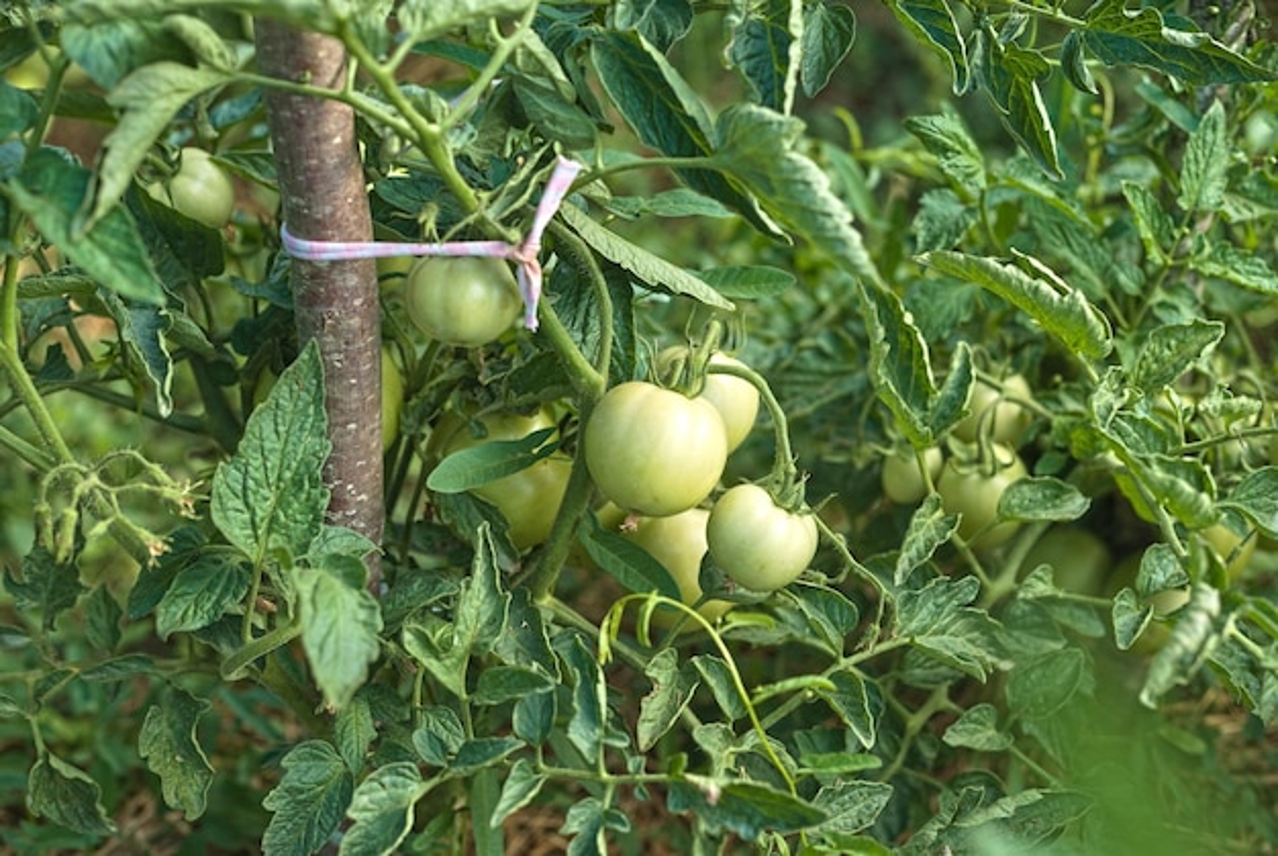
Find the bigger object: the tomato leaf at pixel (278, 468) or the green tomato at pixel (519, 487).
tomato leaf
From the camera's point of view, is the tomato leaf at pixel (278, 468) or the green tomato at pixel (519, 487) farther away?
green tomato
